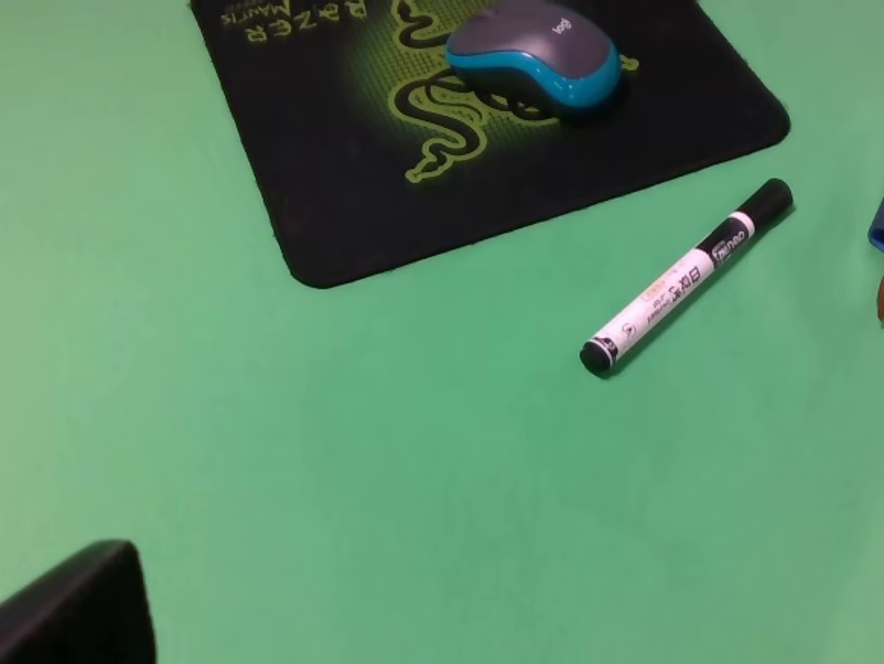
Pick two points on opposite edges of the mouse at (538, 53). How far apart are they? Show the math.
Real size ≈ 9.3 cm
Endpoints: (457, 28), (620, 79)
Size in pixels = √((620 - 457)² + (79 - 28)²) = 171 px
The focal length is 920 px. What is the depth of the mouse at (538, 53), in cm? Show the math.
Distance = focal length × real size / size in pixels = 920 × 9.3 / 171 = 50.0 cm
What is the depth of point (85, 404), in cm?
40.6
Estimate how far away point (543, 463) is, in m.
0.393
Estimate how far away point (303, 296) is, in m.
0.439
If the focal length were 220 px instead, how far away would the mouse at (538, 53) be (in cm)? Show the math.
Distance = focal length × real size / size in pixels = 220 × 9.3 / 171 = 12.0 cm
